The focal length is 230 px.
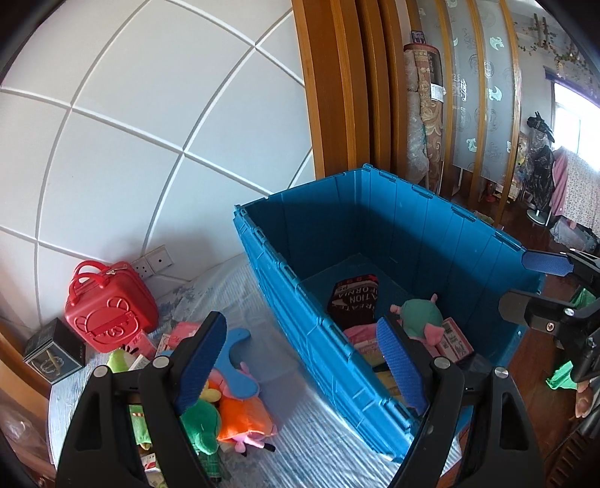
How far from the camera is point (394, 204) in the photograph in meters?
0.570

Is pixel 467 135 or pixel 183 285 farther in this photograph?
pixel 467 135

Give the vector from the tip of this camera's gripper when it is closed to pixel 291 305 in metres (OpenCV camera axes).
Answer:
(-0.012, 0.039, 0.192)

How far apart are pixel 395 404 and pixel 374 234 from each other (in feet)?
1.894

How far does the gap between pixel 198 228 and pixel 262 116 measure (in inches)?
17.12

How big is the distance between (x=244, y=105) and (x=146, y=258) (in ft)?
1.941

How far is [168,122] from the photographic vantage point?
503 millimetres

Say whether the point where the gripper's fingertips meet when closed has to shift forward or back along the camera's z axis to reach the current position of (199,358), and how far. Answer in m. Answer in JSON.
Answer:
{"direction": "back", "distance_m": 0.048}

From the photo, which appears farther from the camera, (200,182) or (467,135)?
(467,135)

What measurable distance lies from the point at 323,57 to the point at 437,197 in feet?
1.846

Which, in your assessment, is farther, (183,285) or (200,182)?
(183,285)

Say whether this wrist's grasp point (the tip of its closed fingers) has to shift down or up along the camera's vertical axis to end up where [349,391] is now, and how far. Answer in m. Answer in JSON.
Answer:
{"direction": "down", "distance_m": 0.114}

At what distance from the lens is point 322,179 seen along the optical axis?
1.958 feet

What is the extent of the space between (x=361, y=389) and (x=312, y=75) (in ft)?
2.591

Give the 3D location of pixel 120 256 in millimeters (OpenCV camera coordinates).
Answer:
(-591, 8, 592)

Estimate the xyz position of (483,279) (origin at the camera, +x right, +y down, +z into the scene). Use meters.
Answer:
(0.388, 0.054, 0.369)

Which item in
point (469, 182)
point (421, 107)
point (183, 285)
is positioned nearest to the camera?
point (183, 285)

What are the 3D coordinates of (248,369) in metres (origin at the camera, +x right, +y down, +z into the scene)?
(-0.116, 0.265, 0.471)

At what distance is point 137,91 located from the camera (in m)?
0.396

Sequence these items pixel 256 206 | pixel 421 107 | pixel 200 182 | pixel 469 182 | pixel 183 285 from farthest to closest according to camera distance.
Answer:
pixel 469 182 > pixel 421 107 > pixel 183 285 > pixel 200 182 > pixel 256 206

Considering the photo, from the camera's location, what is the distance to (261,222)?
561mm

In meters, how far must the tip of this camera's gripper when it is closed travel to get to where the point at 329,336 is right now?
0.132

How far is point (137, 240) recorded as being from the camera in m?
0.608

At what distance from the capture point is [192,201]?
67.0 cm

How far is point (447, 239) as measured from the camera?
0.447m

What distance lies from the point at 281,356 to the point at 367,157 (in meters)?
0.754

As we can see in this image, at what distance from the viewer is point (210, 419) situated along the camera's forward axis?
30.2cm
